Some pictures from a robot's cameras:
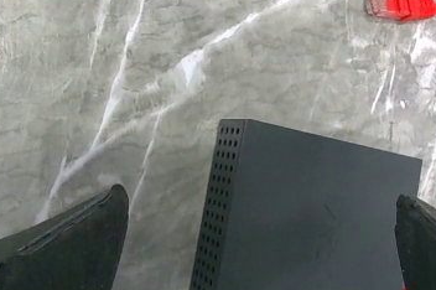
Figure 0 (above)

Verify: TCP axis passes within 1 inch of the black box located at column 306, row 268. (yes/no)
no
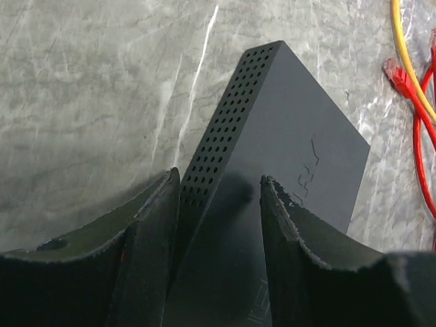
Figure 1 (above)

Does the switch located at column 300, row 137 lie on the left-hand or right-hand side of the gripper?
right
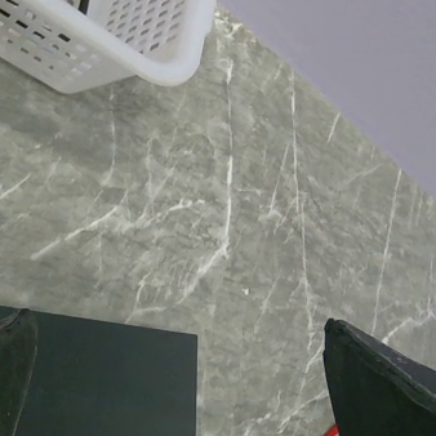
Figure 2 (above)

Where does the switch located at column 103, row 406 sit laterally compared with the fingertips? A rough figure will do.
2 inches to the left
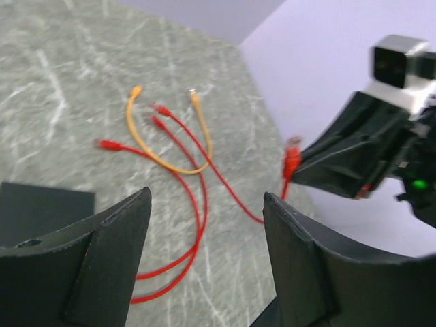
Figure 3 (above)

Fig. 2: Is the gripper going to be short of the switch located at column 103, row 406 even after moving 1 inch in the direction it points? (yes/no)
yes
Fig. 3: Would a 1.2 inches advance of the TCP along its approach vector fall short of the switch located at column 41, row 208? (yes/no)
yes
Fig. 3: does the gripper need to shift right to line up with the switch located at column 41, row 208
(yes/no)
no
